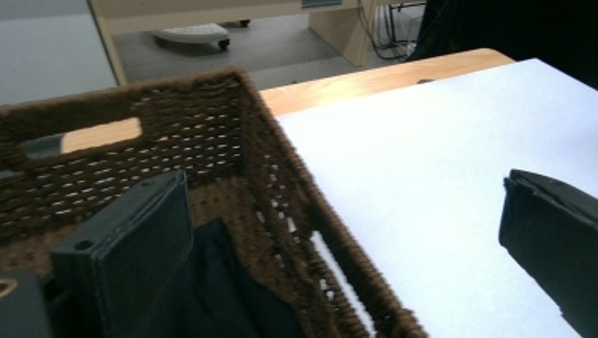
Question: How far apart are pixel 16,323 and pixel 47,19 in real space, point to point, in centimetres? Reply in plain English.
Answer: approx 139.4cm

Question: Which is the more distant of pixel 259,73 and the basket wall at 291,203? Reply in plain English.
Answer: Pixel 259,73 is more distant.

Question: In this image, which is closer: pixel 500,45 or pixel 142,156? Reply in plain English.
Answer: I'd say pixel 142,156.

